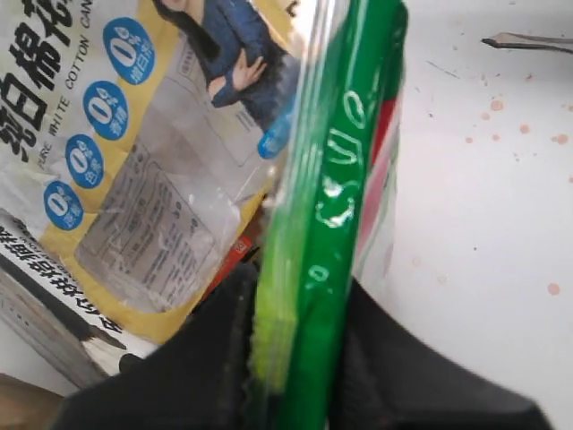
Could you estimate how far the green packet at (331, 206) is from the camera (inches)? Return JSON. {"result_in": 3.4}
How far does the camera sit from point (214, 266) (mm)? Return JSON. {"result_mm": 255}
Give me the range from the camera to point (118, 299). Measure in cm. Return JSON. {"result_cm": 27.1}
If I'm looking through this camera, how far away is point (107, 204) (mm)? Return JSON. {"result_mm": 269}
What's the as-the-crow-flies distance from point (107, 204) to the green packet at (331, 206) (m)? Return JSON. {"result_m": 0.216}
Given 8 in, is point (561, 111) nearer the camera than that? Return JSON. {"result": false}
